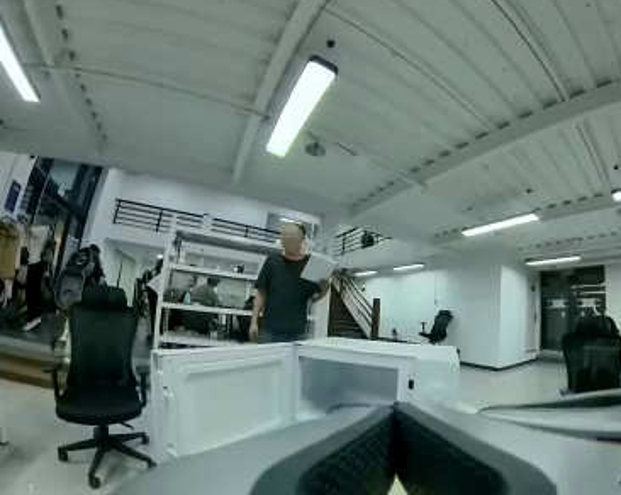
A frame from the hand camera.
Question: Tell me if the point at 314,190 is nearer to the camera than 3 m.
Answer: Nope.

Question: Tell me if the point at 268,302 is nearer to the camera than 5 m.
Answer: Yep.

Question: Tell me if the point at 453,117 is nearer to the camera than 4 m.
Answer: Yep.

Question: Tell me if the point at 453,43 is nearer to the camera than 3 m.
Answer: Yep.

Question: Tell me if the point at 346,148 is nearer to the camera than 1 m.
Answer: Nope.

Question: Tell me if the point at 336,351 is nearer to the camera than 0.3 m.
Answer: Nope.

